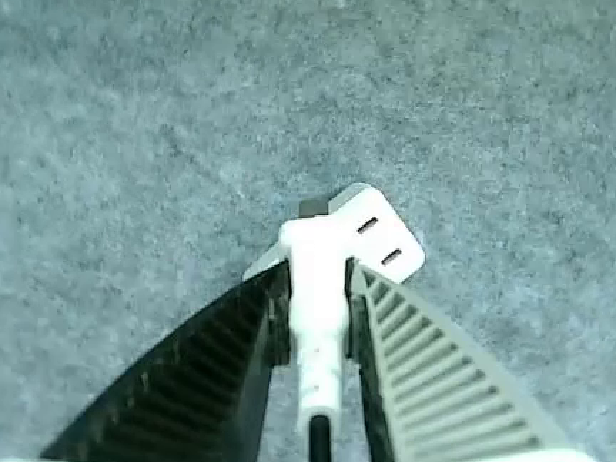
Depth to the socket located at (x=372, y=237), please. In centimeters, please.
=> 18.7 cm.
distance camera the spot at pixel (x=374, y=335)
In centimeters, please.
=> 11.0 cm.
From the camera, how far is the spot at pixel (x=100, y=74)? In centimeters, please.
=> 18.4 cm.
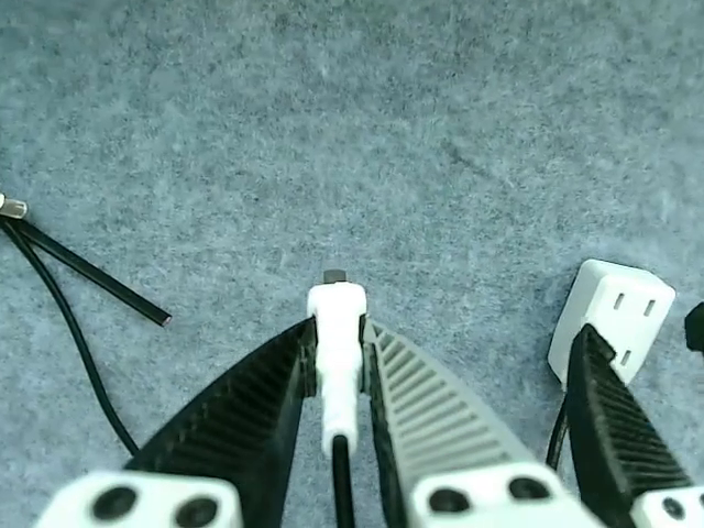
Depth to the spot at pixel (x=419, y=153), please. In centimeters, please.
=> 18.5 cm.
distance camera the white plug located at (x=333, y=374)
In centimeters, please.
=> 12.3 cm.
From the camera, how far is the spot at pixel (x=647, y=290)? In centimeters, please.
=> 18.2 cm.
